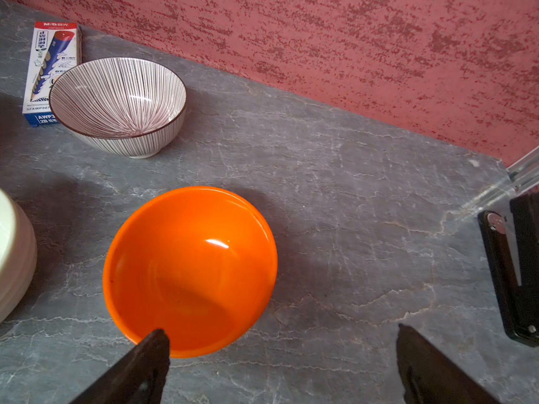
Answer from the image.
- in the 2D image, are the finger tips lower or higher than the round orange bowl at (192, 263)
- Lower
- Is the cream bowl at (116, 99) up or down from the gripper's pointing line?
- Up
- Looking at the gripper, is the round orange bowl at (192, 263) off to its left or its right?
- Left
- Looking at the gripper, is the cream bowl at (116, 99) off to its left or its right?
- Left
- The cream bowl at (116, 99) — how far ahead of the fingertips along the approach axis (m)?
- 0.222 m
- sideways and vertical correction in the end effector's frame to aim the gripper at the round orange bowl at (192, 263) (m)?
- 0.075 m to the left, 0.042 m down
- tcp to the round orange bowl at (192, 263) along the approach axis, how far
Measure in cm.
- 9.8 cm
